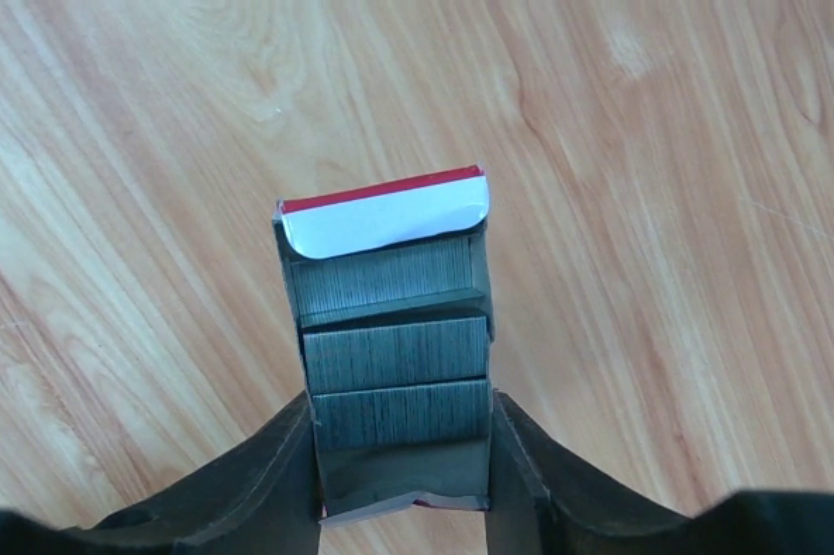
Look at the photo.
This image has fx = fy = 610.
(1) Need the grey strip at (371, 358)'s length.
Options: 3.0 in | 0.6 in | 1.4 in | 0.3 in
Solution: 1.4 in
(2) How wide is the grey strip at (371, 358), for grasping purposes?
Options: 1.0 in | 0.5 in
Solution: 0.5 in
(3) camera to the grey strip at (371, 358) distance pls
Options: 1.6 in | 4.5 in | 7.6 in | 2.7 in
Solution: 4.5 in
